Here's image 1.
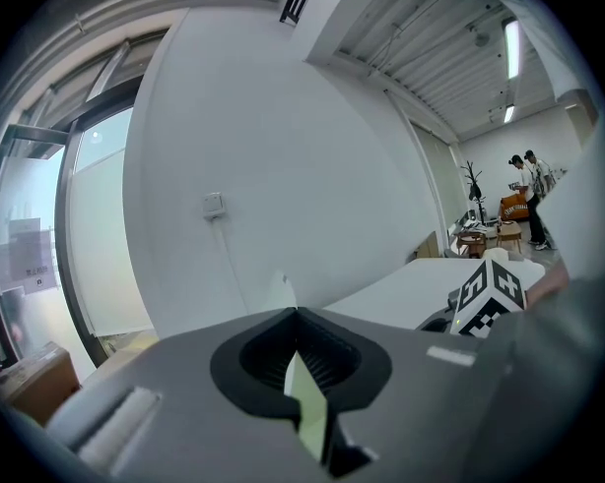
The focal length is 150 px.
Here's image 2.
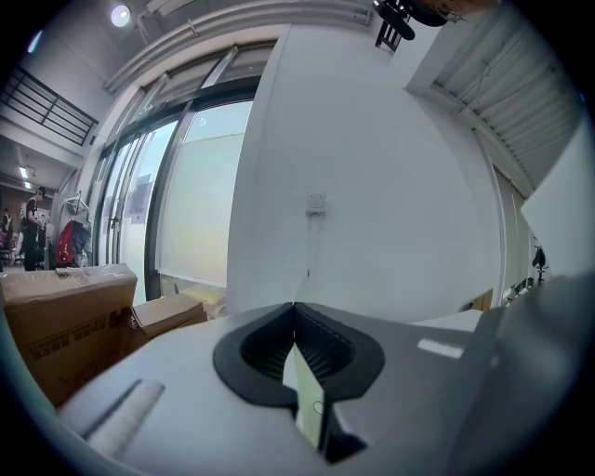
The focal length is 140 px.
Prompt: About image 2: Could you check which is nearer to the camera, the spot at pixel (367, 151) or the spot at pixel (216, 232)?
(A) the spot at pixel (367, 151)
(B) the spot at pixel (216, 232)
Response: A

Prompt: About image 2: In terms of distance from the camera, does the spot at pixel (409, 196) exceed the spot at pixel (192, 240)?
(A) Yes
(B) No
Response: B

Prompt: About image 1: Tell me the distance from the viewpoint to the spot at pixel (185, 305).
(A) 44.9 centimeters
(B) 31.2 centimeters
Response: A

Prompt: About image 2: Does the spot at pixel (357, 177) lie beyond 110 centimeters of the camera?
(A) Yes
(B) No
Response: B

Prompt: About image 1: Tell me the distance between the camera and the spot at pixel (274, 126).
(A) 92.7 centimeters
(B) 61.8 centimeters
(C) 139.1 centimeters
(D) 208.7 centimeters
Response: B

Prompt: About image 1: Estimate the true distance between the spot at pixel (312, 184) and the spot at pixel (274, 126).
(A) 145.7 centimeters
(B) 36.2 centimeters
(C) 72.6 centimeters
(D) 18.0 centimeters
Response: B

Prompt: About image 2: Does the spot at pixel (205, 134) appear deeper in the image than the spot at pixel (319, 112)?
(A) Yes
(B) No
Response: A

